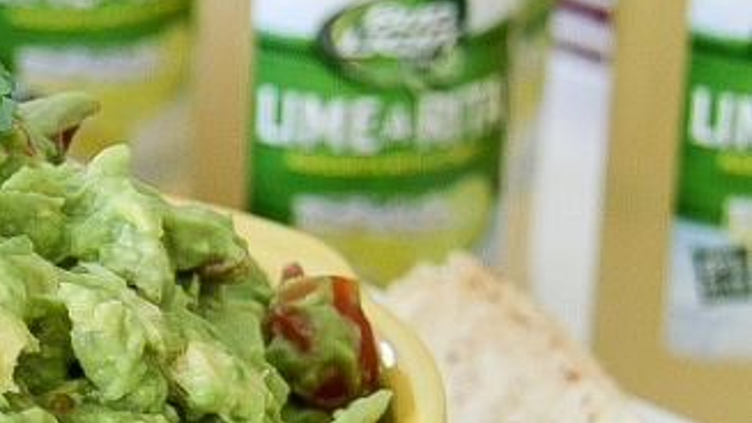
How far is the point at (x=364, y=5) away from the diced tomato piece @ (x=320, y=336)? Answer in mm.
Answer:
157 mm
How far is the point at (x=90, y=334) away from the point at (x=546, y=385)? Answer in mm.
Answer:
152 mm
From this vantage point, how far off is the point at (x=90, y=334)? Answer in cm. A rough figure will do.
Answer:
54 cm
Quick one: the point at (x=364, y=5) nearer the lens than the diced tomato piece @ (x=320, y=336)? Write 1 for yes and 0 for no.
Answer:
0
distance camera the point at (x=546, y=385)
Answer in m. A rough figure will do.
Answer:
0.68 m
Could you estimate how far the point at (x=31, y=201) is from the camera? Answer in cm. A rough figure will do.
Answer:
56 cm
